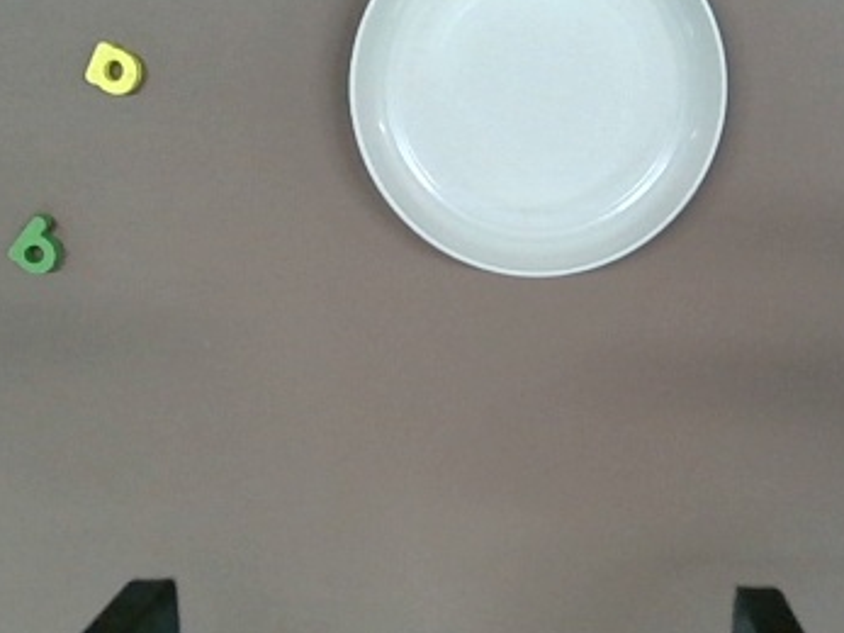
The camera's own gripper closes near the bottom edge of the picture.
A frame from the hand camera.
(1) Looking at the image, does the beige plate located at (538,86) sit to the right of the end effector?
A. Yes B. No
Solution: A
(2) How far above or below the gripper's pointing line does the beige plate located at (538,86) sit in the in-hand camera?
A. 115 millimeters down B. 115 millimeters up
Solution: B
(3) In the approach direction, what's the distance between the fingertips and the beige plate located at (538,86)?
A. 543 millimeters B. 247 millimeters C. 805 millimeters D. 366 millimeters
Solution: D
